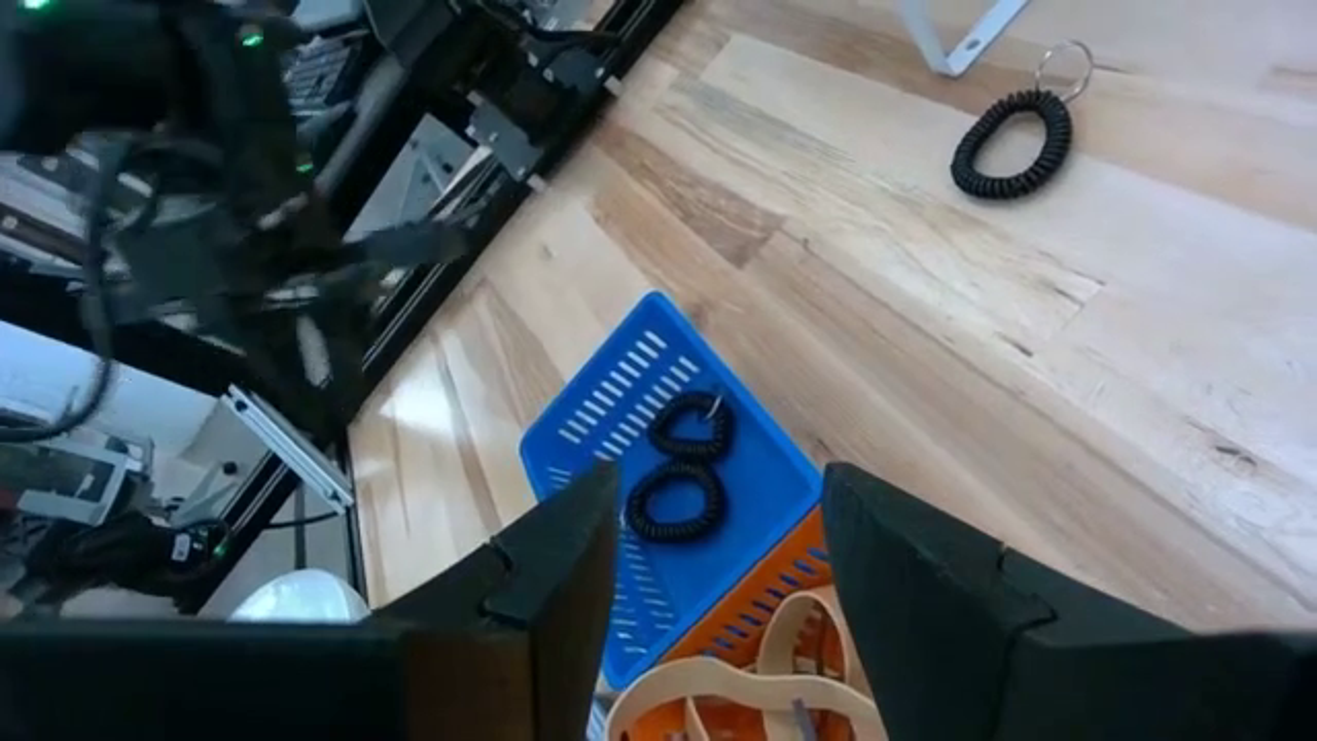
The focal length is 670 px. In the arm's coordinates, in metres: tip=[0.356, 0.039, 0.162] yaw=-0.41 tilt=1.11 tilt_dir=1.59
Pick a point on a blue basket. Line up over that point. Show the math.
Blue basket: pixel (655, 361)
Going straight down, the gripper lands at: (1035, 658)
Error right in the image ~ -0.134 m
Error up in the image ~ 0.160 m
Image right, in the arm's axes = (cos(yaw), sin(yaw)) = (cos(-0.41), sin(-0.41)) = (0.917, -0.399)
Image up, in the arm's axes = (-sin(yaw), cos(yaw)) = (0.399, 0.917)
Move = error right * image right + error up * image up = -0.134 * (0.917, -0.399) + 0.160 * (0.399, 0.917) = (-0.059, 0.200) m
Target = tip + move = (0.356, 0.039) + (-0.059, 0.200) = (0.297, 0.239) m
Length of the move = sqrt((-0.059)**2 + 0.200**2) = 0.209 m
Lined up to begin with (within 0.02 m)? 0.209 >= 0.02, so no
